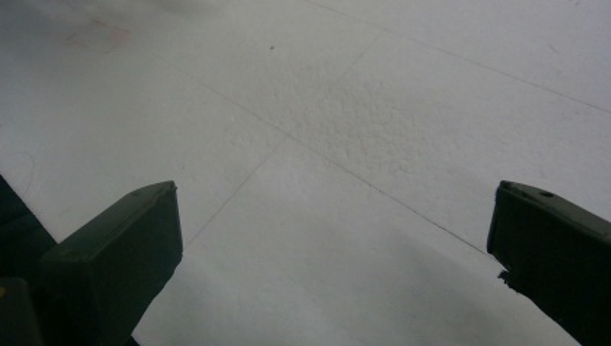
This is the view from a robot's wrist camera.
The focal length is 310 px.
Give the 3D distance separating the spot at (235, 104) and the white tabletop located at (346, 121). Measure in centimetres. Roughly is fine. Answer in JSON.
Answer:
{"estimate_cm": 6}
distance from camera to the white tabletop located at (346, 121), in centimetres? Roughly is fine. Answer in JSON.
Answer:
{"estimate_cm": 16}
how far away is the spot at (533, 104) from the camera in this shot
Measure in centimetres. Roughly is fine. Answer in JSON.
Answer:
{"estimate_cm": 15}
